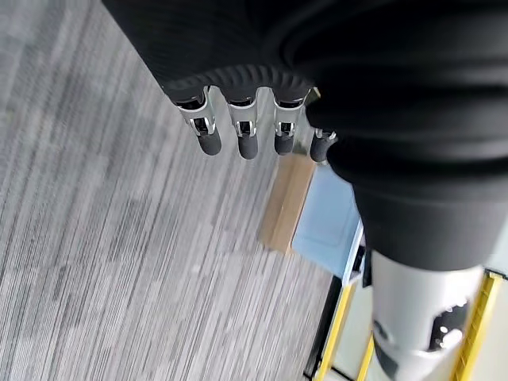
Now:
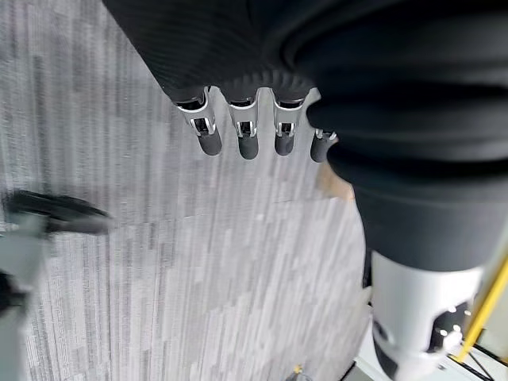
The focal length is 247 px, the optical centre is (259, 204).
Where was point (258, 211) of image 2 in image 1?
[194, 261]
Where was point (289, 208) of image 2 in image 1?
[228, 260]
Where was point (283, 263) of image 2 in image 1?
[216, 324]
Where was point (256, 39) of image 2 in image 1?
on the gripper
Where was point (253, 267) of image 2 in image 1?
[181, 329]
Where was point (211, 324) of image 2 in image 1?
out of view
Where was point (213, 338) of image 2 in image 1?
out of view
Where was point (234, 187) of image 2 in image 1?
[171, 234]
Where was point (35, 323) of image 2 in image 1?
out of view
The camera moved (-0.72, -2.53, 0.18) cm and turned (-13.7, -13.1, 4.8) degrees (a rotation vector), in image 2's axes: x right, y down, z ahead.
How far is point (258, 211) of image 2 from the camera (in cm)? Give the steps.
Same point in image 1: (194, 261)
Lens distortion: small
Without the rotation = (194, 261) rotated by (13.7, 13.1, -4.8) degrees = (255, 203)
Disparity in y = 203 - 211 = -8 px, too small to triangulate
Estimated depth ≈ 81.7 cm
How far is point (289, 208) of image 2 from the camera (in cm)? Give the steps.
Same point in image 1: (228, 260)
Lens distortion: small
Without the rotation = (228, 260) rotated by (13.7, 13.1, -4.8) degrees = (287, 200)
Disparity in y = 200 - 208 = -8 px, too small to triangulate
Estimated depth ≈ 91.8 cm
